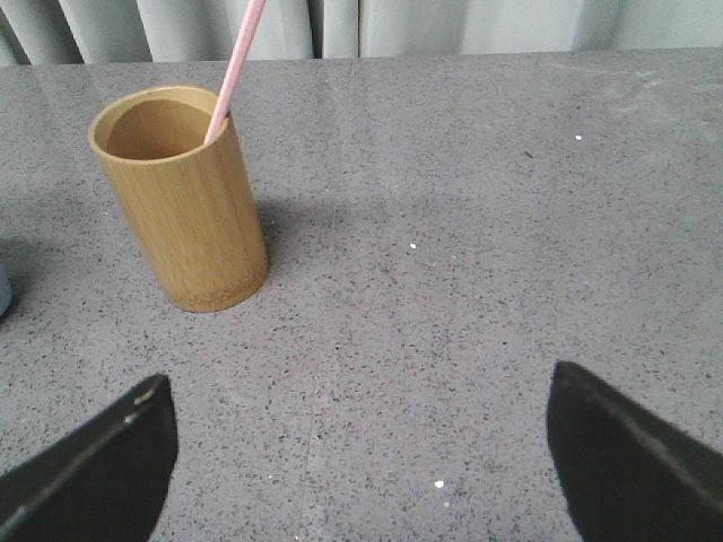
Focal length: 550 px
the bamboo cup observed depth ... 305 mm
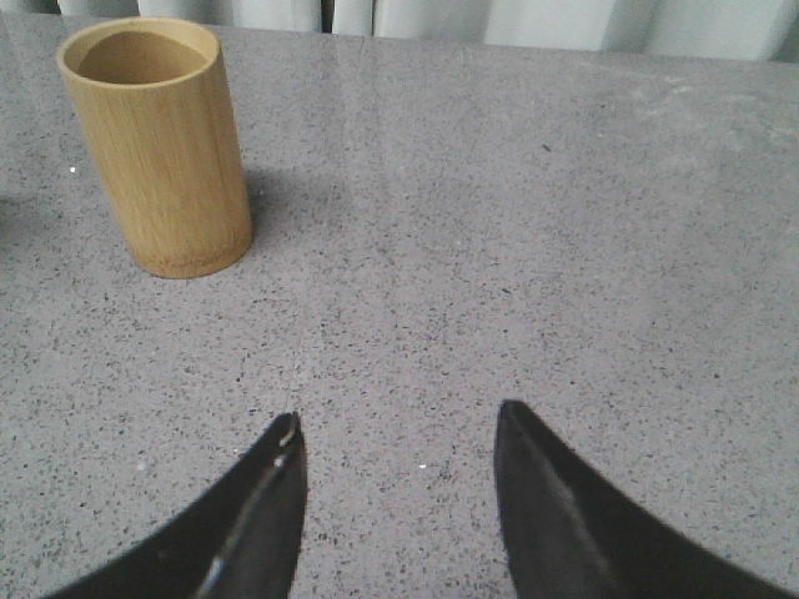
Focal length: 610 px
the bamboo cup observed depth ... 307 mm
